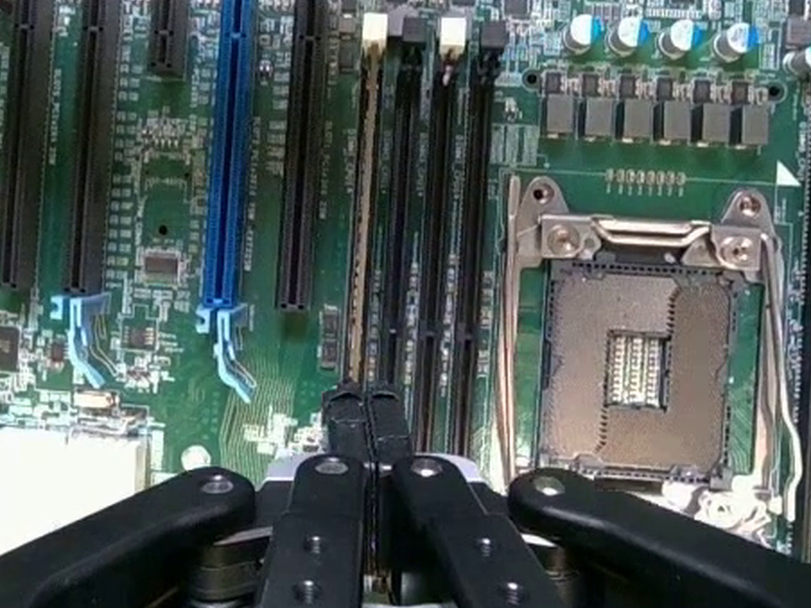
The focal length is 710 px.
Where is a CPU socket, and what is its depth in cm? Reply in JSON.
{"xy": [641, 350], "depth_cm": 19.2}
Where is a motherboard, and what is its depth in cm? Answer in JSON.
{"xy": [164, 189], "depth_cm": 20.5}
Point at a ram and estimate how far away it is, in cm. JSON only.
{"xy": [365, 207], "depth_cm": 19.9}
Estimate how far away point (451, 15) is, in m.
0.199
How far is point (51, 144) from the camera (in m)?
0.207
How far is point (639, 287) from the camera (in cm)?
19.3
